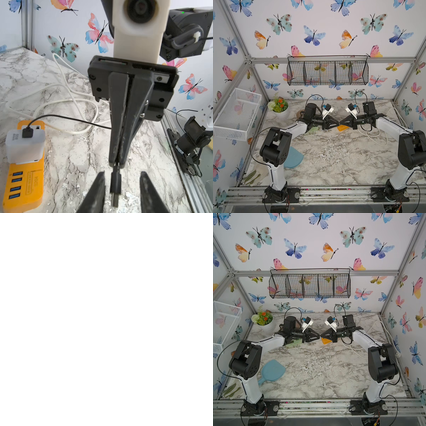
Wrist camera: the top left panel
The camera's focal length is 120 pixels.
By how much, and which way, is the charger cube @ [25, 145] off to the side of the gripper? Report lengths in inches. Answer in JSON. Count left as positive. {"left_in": 6.0}
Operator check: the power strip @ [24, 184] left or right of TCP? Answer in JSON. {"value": "left"}
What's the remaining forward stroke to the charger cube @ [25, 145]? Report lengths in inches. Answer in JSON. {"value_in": 3.2}
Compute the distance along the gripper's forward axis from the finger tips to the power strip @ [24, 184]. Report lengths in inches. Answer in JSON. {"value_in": 2.3}
